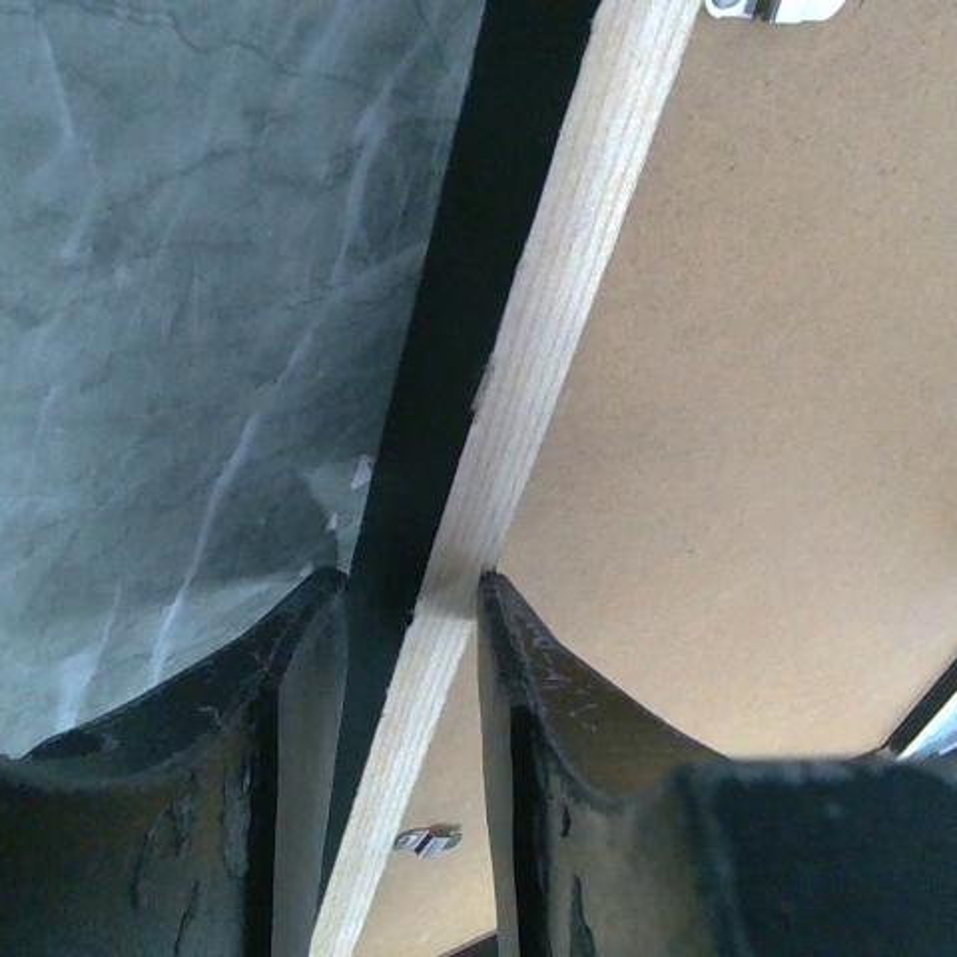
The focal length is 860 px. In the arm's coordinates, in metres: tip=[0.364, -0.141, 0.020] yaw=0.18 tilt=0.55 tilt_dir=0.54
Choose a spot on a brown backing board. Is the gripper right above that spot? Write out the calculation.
Brown backing board: at (954, 240)
Where the gripper would land: (409, 584)
Gap right in the image ≈ 0.123 m
Gap up in the image ≈ 0.038 m
Image right, in the arm's axes = (cos(yaw), sin(yaw)) = (cos(0.18), sin(0.18)) = (0.984, 0.179)
Image up, in the arm's axes = (-sin(yaw), cos(yaw)) = (-0.179, 0.984)
Move = gap right × image right + gap up × image up = 0.123 × (0.984, 0.179) + 0.038 × (-0.179, 0.984) = (0.114, 0.059) m
Target = tip + move = (0.364, -0.141) + (0.114, 0.059) = (0.478, -0.082) m
Distance to move = √(0.114² + 0.059²) = 0.128 m
Lined up (within 0.02 m)? 0.128 ≥ 0.02, so no
